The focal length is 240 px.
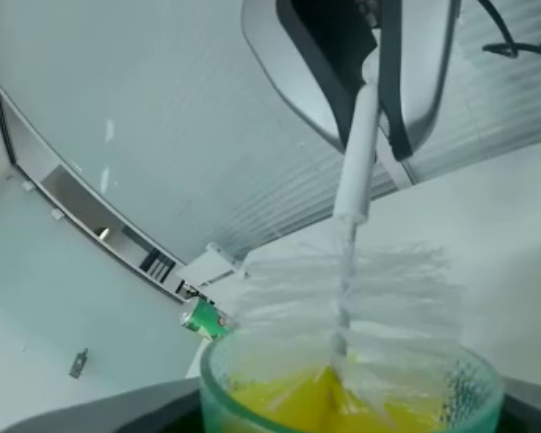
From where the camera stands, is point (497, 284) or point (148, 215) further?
point (148, 215)

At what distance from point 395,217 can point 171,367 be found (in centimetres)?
218.6

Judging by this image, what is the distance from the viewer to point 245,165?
24.74 inches

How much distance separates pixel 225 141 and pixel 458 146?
1.704 ft

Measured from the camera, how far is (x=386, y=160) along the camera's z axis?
0.423 metres

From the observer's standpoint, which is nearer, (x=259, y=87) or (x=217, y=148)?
(x=259, y=87)

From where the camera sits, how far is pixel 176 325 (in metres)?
1.968

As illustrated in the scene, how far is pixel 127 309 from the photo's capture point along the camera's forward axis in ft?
5.895

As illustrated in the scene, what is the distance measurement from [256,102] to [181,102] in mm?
204

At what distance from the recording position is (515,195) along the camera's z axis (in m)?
0.204

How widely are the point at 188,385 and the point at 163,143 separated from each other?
727 millimetres

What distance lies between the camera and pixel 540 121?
23.7cm

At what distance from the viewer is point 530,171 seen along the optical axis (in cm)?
20.1

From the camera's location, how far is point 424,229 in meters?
0.294

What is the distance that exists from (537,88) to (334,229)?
0.468m

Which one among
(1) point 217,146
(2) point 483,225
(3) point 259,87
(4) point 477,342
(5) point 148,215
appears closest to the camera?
(4) point 477,342

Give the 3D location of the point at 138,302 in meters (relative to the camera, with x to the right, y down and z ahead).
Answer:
(-1.113, 0.650, 1.871)

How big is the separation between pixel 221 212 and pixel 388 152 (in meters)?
0.558

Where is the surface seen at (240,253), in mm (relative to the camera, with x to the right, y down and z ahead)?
(-120, 143, 955)

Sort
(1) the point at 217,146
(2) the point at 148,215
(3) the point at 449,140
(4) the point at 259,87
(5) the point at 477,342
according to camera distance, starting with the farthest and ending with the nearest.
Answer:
1. (2) the point at 148,215
2. (1) the point at 217,146
3. (4) the point at 259,87
4. (3) the point at 449,140
5. (5) the point at 477,342

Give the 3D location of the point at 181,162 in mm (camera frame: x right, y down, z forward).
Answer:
(-262, -159, 717)

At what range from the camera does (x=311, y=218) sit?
665mm

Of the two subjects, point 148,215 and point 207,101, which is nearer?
point 207,101
